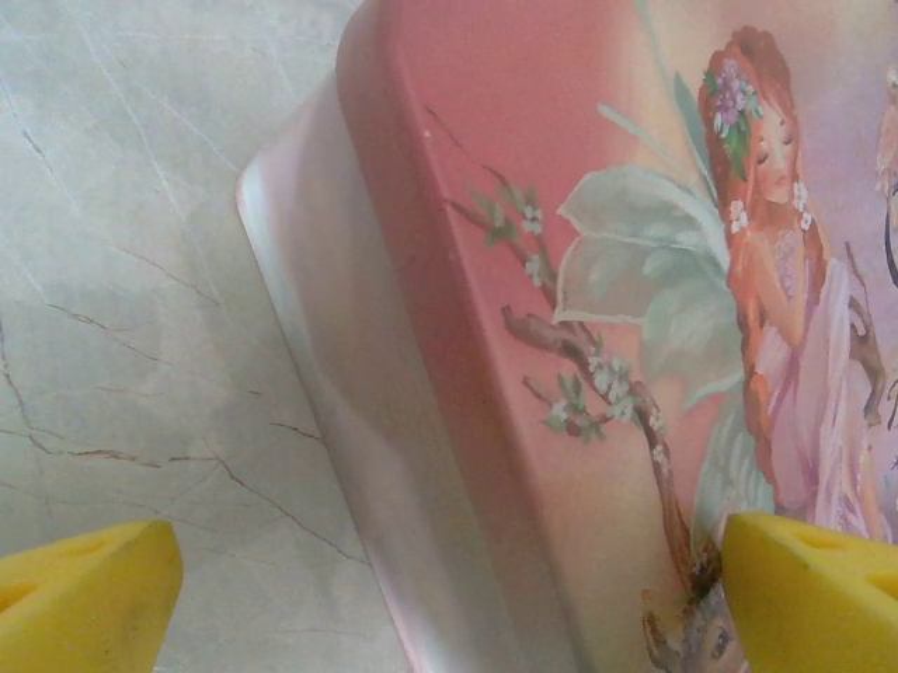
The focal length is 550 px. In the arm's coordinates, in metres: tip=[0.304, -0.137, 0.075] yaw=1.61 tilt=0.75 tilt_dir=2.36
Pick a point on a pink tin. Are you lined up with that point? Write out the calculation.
Pink tin: pixel (561, 211)
Where the gripper would land if lowered straight down: (445, 546)
Gap right in the picture ~ 0.000 m
Gap up in the picture ~ 0.051 m
Picture right, in the arm's axes = (cos(yaw), sin(yaw)) = (cos(1.61), sin(1.61)) = (-0.039, 0.999)
Picture up, in the arm's axes = (-sin(yaw), cos(yaw)) = (-0.999, -0.039)
Move = gap right * picture right + gap up * picture up = 0.000 * (-0.039, 0.999) + 0.051 * (-0.999, -0.039) = (-0.051, -0.002) m
New position = tip + move = (0.304, -0.137) + (-0.051, -0.002) = (0.253, -0.139) m
Distance to move = sqrt((-0.051)**2 + (-0.002)**2) = 0.051 m
Lined up (within 0.02 m)? 0.051 >= 0.02, so no
